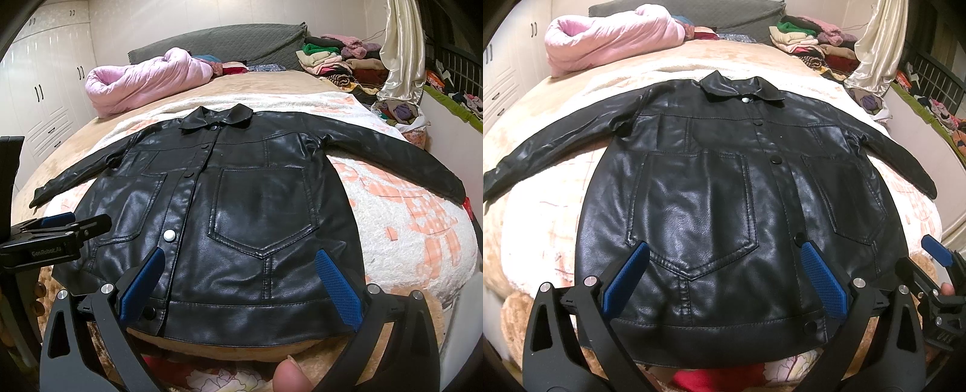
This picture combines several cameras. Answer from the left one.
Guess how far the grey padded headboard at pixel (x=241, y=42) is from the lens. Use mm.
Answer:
Depth: 1490 mm.
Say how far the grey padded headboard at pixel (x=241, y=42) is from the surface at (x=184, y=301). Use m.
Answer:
It comes to 2.242 m.
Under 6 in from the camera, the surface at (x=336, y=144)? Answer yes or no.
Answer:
No
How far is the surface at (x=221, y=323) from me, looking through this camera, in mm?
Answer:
It's about 137 mm away.
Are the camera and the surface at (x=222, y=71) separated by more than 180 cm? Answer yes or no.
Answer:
No
